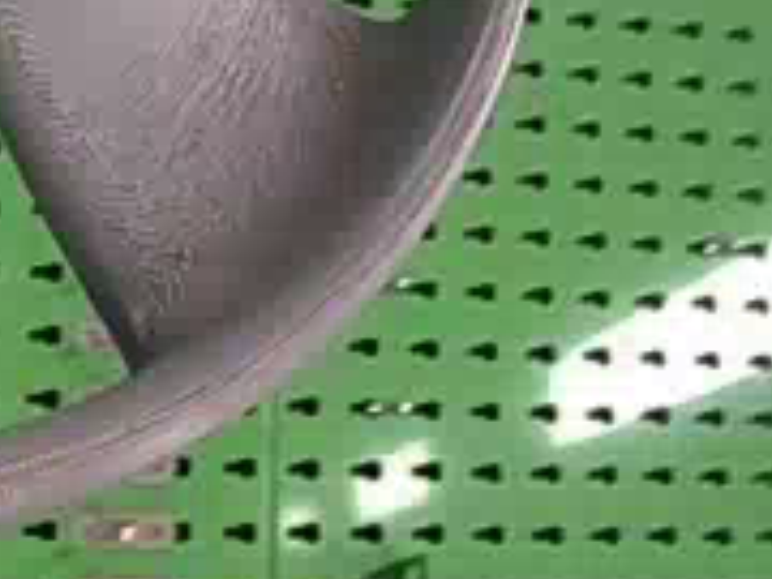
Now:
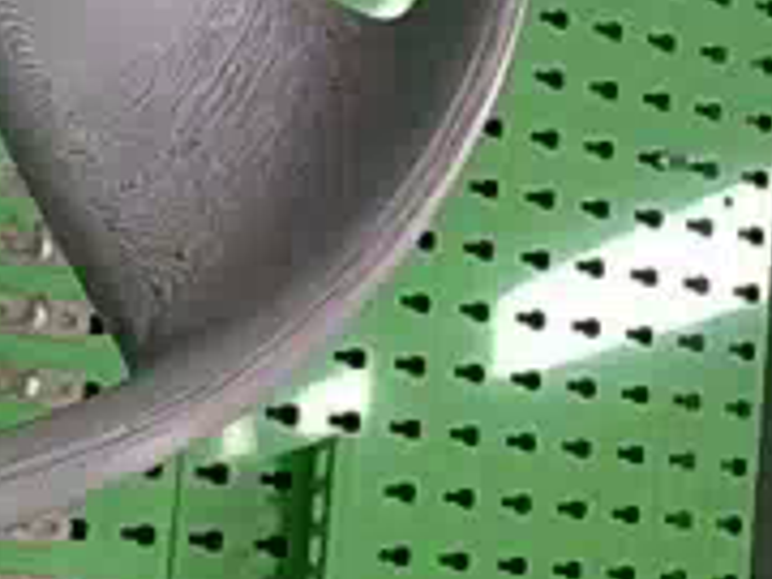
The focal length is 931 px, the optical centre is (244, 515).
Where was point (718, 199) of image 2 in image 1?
[771, 277]
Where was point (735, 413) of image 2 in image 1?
out of view
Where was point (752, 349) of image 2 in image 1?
out of view
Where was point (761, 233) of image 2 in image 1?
out of view
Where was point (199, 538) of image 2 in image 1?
out of view
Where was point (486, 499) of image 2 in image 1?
out of view
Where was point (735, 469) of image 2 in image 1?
out of view
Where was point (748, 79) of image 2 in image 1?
out of view
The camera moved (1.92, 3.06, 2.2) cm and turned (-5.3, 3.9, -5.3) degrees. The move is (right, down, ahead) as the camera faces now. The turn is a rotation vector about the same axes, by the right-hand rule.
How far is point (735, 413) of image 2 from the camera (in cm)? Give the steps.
Same point in image 1: out of view, so can't triangulate
Estimated depth ≈ 78.2 cm
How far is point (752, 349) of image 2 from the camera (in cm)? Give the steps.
Same point in image 1: out of view, so can't triangulate
Estimated depth ≈ 78.9 cm
